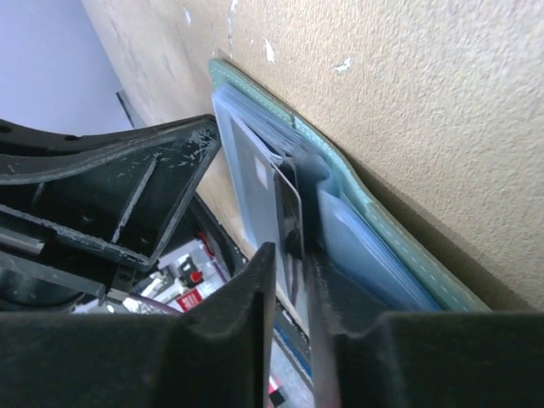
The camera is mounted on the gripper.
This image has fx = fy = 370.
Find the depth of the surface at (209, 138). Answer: Around 18.4 cm.
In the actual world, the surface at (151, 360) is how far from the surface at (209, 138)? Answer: About 15.3 cm, straight-line.
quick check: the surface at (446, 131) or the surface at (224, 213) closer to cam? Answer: The surface at (446, 131) is closer.
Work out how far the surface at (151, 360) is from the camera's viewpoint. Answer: Roughly 4.0 cm.
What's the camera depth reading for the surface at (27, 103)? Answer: I'd estimate 57.0 cm.
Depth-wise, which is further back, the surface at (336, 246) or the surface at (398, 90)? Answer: It's the surface at (336, 246).
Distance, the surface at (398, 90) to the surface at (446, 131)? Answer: About 1.4 cm.
